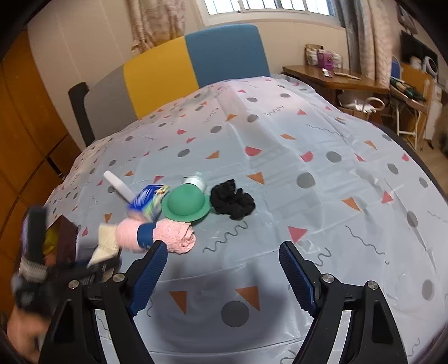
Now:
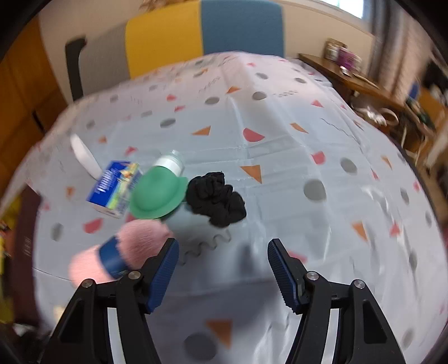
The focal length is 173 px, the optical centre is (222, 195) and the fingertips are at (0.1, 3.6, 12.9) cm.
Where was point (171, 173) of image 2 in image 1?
[198, 188]
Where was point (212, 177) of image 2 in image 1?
[227, 183]
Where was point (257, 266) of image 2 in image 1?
[270, 243]
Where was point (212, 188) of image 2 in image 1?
[228, 190]
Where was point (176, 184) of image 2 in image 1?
[204, 196]
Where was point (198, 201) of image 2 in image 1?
[219, 202]
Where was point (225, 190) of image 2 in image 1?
[237, 192]
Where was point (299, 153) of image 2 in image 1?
[290, 156]
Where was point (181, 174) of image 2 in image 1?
[205, 190]
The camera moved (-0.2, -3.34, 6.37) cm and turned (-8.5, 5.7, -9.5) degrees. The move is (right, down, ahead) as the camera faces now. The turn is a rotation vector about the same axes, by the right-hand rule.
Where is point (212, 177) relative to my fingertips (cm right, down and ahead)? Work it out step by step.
Match in image 1: (227, 183)
Lens distortion: small
Without the rotation = (227, 183) rotated by (8.5, -5.7, 9.5) degrees = (214, 156)
Shift in y = 156 − 177 = -21 px
Pixels from centre = 156 − 195 = -39 px
Depth = (focal length × move down − pixels from centre × move ahead) ÷ shift = (173 × (-3.34) − (-39) × 6.37) ÷ (-21) = (-577.82 − (-248.43)) ÷ (-21) = -329.39 ÷ (-21) = 15.7 cm
Right of the camera = (x − centre x) × depth ÷ focal length = (212 − 222) × 15.7 ÷ 173 = -0.9 cm
Down from the camera = (y − centre y) × depth ÷ focal length = (177 − 195) × 15.7 ÷ 173 = -1.6 cm
From the fingertips = (right, down, depth) − fingertips = (-0.9, -1.6, 15.7) − (0.1, 3.6, 12.9) = (-1.0, -5.2, 2.8) cm
Between the fingers? no
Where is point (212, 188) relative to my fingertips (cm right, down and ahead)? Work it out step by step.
Match in image 1: (228, 190)
Lens distortion: small
Without the rotation = (228, 190) rotated by (8.5, -5.7, 9.5) degrees = (214, 164)
Shift in y = 164 − 188 = -24 px
Pixels from centre = 164 − 195 = -31 px
Depth = (focal length × move down − pixels from centre × move ahead) ÷ shift = (173 × (-3.34) − (-31) × 6.37) ÷ (-24) = (-577.82 − (-197.47)) ÷ (-24) = -380.35 ÷ (-24) = 15.8 cm
Right of the camera = (x − centre x) × depth ÷ focal length = (212 − 222) × 15.8 ÷ 173 = -0.9 cm
Down from the camera = (y − centre y) × depth ÷ focal length = (188 − 195) × 15.8 ÷ 173 = -0.6 cm
From the fingertips = (right, down, depth) − fingertips = (-0.9, -0.6, 15.8) − (0.1, 3.6, 12.9) = (-1.0, -4.2, 2.9) cm
Between the fingers? no
